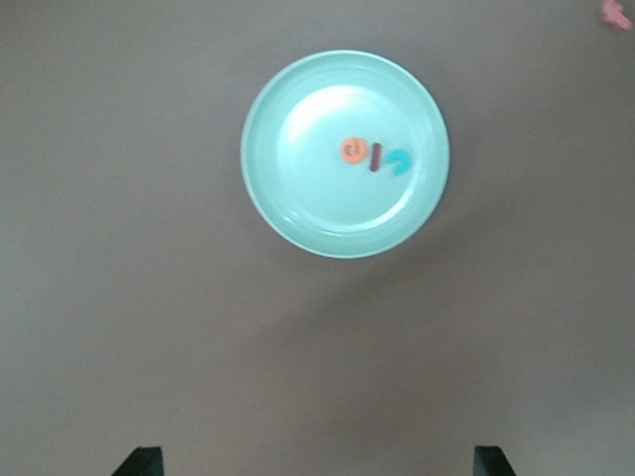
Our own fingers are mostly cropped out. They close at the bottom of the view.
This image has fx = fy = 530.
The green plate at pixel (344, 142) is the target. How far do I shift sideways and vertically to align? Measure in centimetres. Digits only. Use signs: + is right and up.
[0.1, 14.6]
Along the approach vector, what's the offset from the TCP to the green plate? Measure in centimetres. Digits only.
36.5
